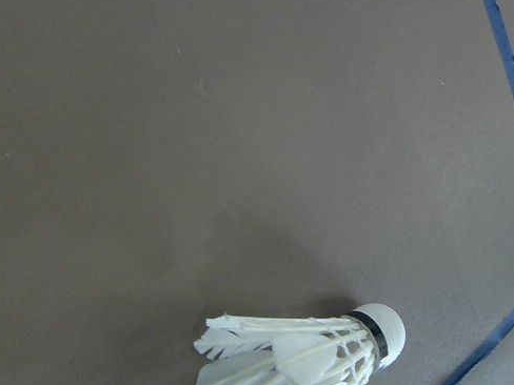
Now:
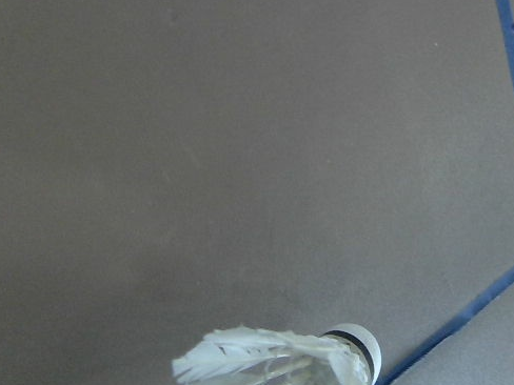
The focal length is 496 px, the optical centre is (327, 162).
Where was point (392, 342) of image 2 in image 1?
[426, 372]
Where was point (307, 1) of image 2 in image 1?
[322, 58]
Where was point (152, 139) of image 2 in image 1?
[191, 200]
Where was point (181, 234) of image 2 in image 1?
[223, 286]
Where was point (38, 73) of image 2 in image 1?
[87, 150]
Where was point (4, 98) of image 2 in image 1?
[59, 176]
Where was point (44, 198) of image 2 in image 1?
[98, 265]
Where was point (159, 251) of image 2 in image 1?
[204, 305]
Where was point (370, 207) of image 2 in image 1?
[395, 243]
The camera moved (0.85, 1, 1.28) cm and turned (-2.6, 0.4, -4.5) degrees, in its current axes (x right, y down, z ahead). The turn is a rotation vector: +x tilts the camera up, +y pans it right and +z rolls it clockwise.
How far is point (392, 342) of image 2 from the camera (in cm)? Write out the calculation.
In image 1: (426, 372)
Lens distortion: small
With the camera's turn undone = (426, 372) rotated by (2.6, -0.4, 4.5) degrees = (405, 353)
Shift in x = 405 - 392 = 13 px
Pixels from centre = 405 - 327 = 78 px
Depth = (focal length * move right - pixels from centre * move ahead) / shift = (496 * 0.85 - 78 * 1.28) / 13 = (421.6 - 99.84) / 13 = 321.76 / 13 = 24.8 cm
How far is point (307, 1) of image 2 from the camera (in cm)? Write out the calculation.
In image 1: (322, 58)
Lens distortion: small
With the camera's turn undone = (322, 58) rotated by (2.6, -0.4, 4.5) degrees = (328, 34)
Shift in y = 34 - 1 = 33 px
Pixels from centre = 34 - 162 = -128 px
Depth = (focal length * move down - pixels from centre * move ahead) / shift = (496 * 1 - (-128) * 1.28) / 33 = (496 - (-163.84)) / 33 = 659.84 / 33 = 20.0 cm
